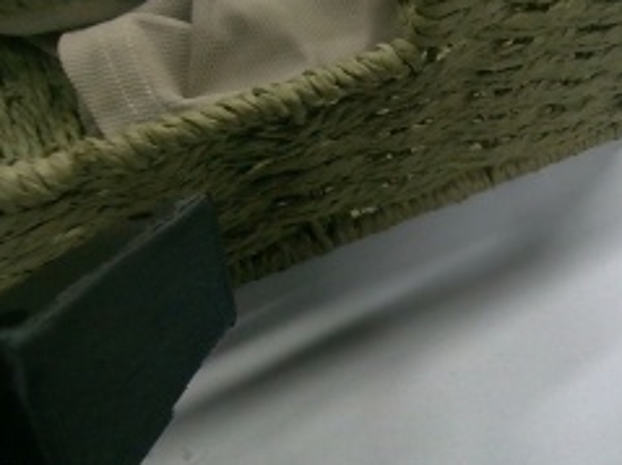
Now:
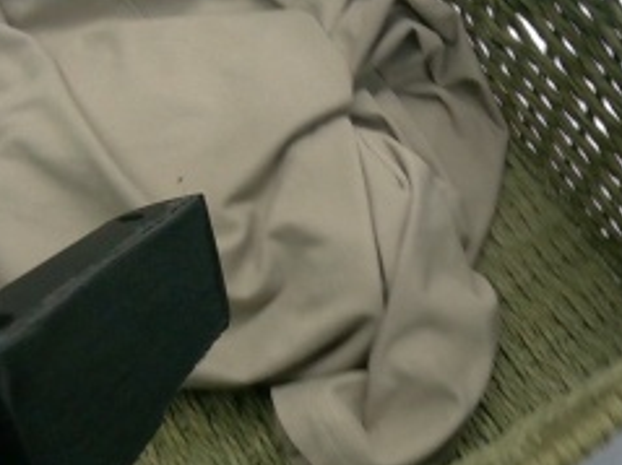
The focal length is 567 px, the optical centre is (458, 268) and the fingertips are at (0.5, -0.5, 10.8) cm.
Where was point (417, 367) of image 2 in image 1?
[259, 12]
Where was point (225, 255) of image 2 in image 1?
out of view
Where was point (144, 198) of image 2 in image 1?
out of view
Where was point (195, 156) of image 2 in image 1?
out of view
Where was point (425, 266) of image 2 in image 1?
out of view
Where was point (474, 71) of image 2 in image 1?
out of view
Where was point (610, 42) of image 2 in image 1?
out of view
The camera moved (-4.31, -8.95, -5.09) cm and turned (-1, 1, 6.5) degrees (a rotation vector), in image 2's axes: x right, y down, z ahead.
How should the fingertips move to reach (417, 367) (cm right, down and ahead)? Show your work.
Match in image 1: (259, 12)
Lens distortion: small
Corrected for the turn = (259, 12) rotated by (1, -1, -6.5) degrees = (217, 23)
Shift in y = 23 - 367 = -344 px
Pixels from centre = 23 - 268 = -245 px
Depth = (focal length * move down - pixels from centre * move ahead) / shift = (567 * (-8.95) - (-245) * (-5.09)) / (-344) = (-5074.65 - 1247.05) / (-344) = -6321.7 / (-344) = 18.4 cm
Right of the camera = (x - centre x) * depth / focal length = (417 - 458) * 18.4 / 567 = -1.3 cm
Down from the camera = (y - centre y) * depth / focal length = (367 - 268) * 18.4 / 567 = 3.2 cm
Offset = (right, down, depth) - fingertips = (-1.3, 3.2, 18.4) - (0.5, -0.5, 10.8) = (-1.8, 3.7, 7.6) cm
Is that point where the fingertips would close? no
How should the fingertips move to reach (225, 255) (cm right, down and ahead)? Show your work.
Match in image 1: out of view, so can't triangulate
Estimated depth: about 18.4 cm
Right of the camera = (x - centre x) * depth / focal length = (225 - 458) * 18.4 / 567 = -7.6 cm
Down from the camera = (y - centre y) * depth / focal length = (255 - 268) * 18.4 / 567 = -0.4 cm
Offset = (right, down, depth) - fingertips = (-7.6, -0.4, 18.4) - (0.5, -0.5, 10.8) = (-8.1, 0.1, 7.6) cm
Is that point where the fingertips would close? no
